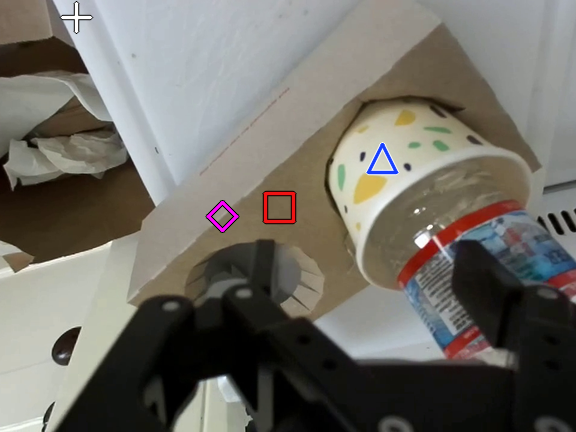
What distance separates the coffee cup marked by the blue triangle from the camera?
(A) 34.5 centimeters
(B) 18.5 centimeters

(B) 18.5 centimeters

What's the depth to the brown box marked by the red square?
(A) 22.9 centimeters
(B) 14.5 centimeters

(A) 22.9 centimeters

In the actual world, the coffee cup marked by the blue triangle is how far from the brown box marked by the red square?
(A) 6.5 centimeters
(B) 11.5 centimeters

(A) 6.5 centimeters

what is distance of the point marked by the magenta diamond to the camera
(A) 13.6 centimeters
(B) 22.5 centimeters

(B) 22.5 centimeters

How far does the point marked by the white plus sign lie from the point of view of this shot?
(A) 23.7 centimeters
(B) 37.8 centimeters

(A) 23.7 centimeters

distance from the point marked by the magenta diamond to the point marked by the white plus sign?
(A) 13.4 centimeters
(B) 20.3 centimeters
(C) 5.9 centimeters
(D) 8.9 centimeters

(A) 13.4 centimeters

